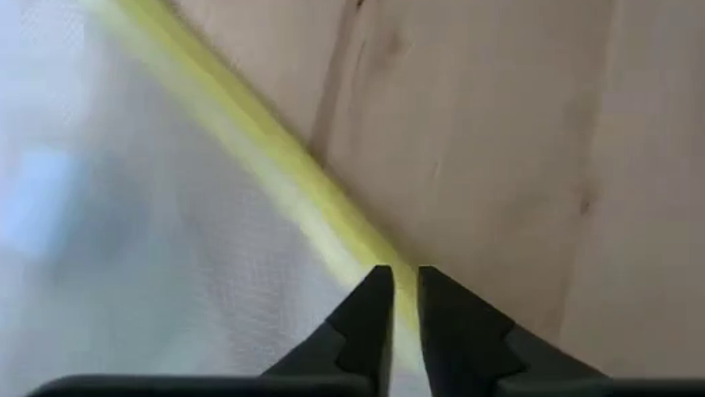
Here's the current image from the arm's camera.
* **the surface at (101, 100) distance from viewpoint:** 20.3 cm
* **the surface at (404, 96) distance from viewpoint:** 16.2 cm
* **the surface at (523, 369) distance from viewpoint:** 5.8 cm
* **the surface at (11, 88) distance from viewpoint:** 22.3 cm
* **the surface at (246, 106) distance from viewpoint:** 18.2 cm
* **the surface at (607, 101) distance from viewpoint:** 13.7 cm
